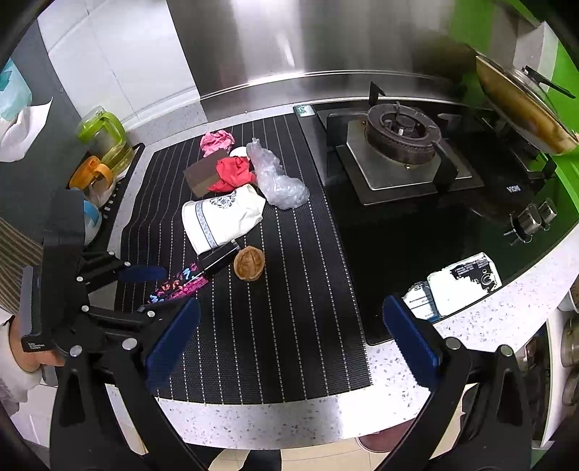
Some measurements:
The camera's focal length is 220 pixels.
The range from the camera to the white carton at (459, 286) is 184 mm.
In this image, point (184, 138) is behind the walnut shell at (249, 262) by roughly 172 mm.
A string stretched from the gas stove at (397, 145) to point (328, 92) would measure 234 mm.
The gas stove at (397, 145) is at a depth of 254 mm.
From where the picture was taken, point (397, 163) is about 271 mm away.
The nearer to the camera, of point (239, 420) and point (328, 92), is point (239, 420).
